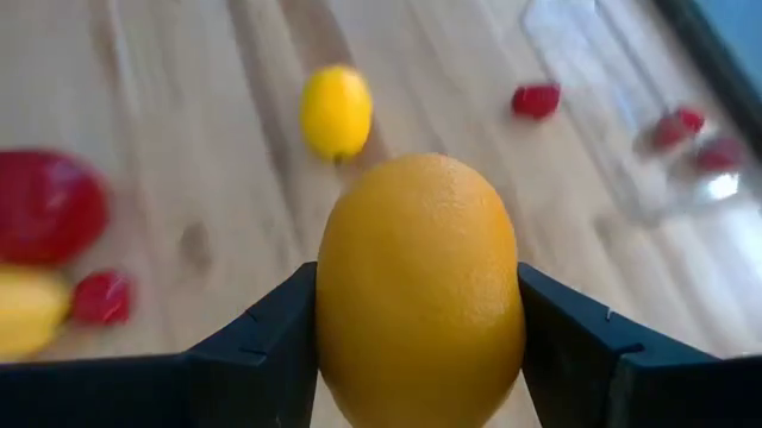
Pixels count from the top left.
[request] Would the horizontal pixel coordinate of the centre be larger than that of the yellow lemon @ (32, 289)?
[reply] yes
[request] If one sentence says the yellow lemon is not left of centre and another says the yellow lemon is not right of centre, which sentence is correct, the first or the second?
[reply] the second
